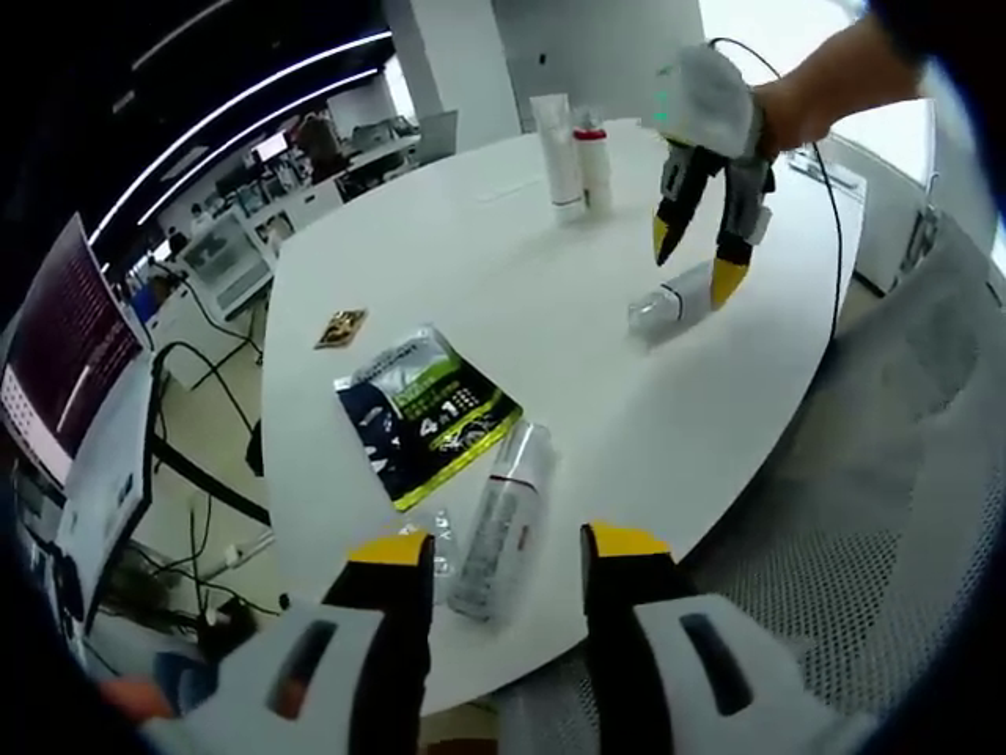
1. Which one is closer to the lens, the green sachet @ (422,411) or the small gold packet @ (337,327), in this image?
the green sachet
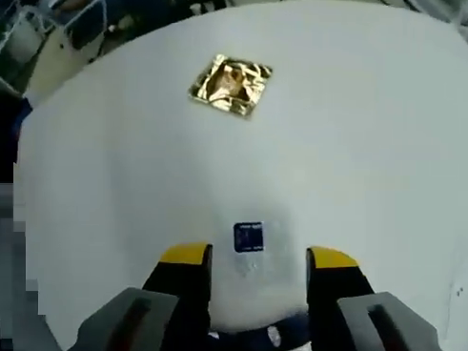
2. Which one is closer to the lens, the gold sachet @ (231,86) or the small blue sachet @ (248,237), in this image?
the small blue sachet
